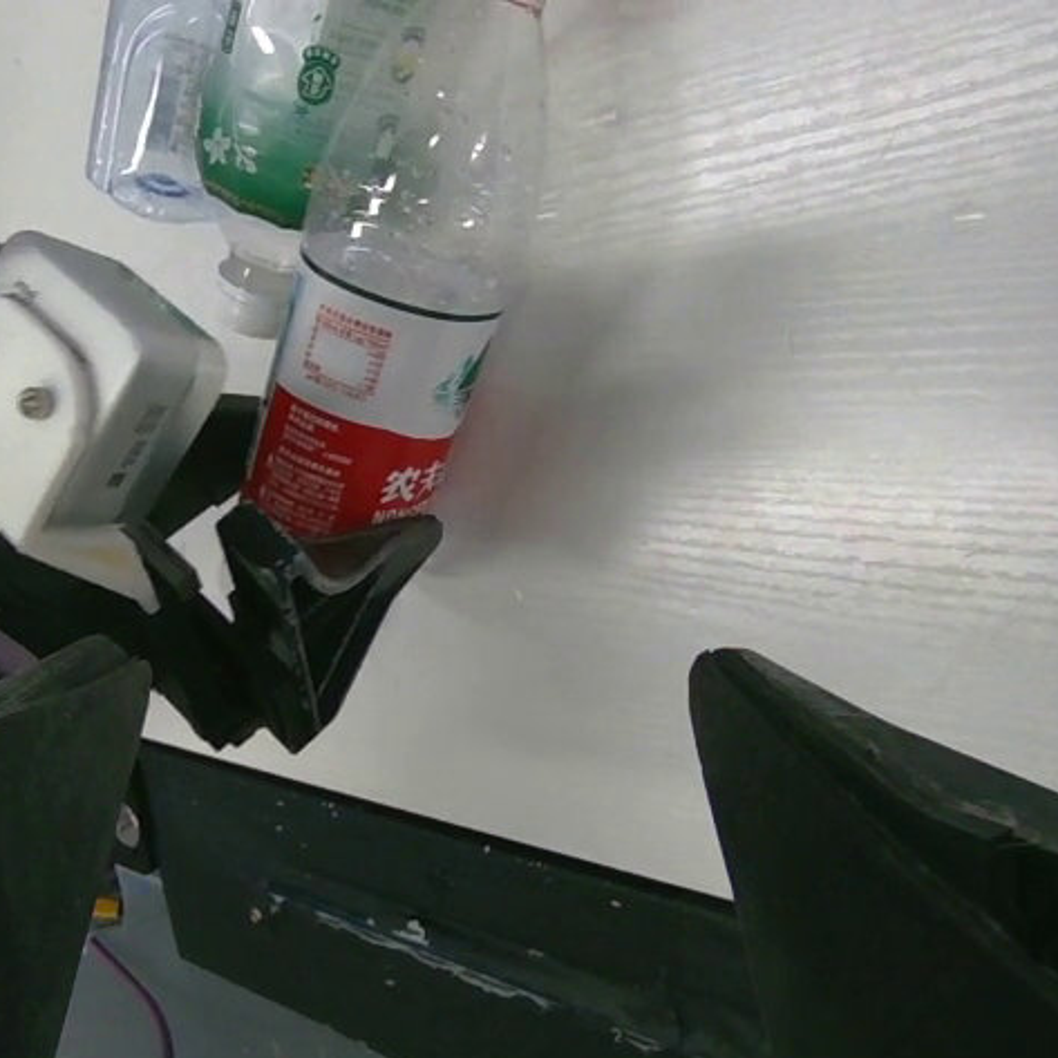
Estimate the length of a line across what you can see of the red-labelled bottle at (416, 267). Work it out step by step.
Physical span ≈ 6.2 cm
Edge pixels: (304, 243), (516, 289)
Span in the image = √((516 - 304)² + (289 - 243)²) = 217 px
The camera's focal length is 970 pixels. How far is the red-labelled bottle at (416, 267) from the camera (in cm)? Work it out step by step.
Distance from the camera = focal length × physical span / span in the image = 970 × 6.2 / 217 = 27.7 cm
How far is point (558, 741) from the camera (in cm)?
35.3
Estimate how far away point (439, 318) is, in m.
0.268
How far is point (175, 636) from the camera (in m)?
0.228
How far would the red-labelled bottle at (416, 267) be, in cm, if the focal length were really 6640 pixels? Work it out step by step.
Distance from the camera = focal length × physical span / span in the image = 6640 × 6.2 / 217 = 189.7 cm
